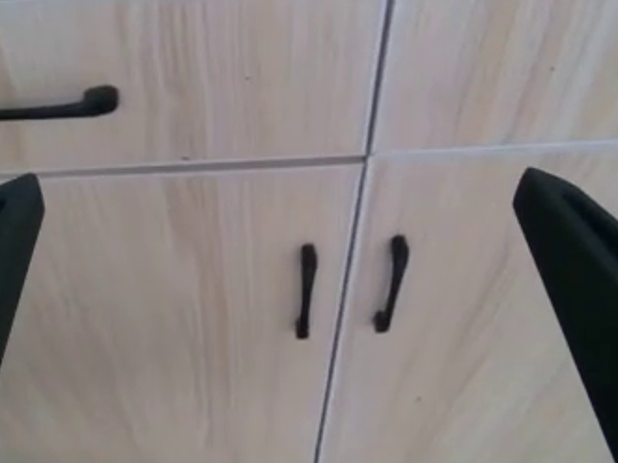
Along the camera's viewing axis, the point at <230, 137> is 0.38 meters out.
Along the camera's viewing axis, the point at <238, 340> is 0.62 meters out.
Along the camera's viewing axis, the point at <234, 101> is 0.36 meters out.
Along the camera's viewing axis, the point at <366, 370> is 0.71 meters out.
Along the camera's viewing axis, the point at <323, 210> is 0.45 meters out.
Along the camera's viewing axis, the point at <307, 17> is 0.32 meters out.
